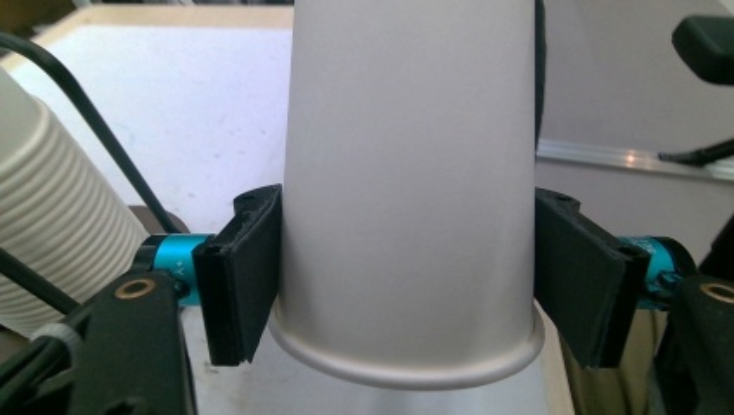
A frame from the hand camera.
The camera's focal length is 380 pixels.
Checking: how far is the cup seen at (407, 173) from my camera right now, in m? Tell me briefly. In this image, the depth of the cup seen at (407, 173) is roughly 0.078 metres.
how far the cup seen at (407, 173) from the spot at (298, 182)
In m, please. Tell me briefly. From the cup seen at (407, 173) to the spot at (298, 182) it is 0.027 metres.
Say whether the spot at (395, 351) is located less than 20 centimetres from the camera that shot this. yes
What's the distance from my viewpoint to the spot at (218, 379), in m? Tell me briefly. The camera is separated from the spot at (218, 379) by 0.182 metres.
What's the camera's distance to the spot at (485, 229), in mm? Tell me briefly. From the viewpoint of this photo, the spot at (485, 229) is 81 millimetres away.
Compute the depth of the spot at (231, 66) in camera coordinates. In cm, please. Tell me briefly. The spot at (231, 66) appears at a camera distance of 39.5 centimetres.
